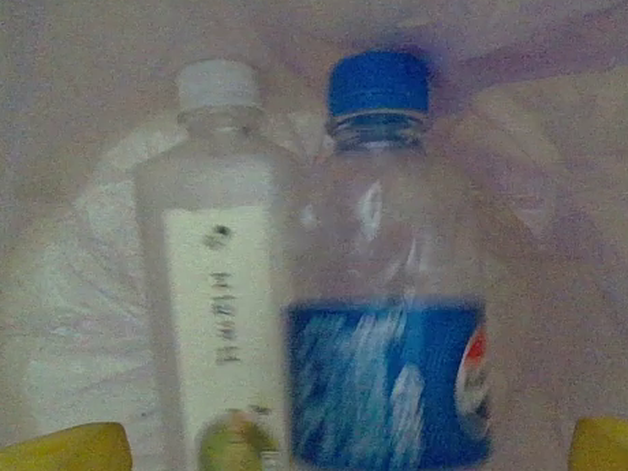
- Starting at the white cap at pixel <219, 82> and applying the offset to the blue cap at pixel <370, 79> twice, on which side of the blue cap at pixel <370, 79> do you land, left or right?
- right
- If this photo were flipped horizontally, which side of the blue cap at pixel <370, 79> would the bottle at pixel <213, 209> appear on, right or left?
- right
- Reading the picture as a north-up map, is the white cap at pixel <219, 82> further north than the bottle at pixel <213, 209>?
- yes
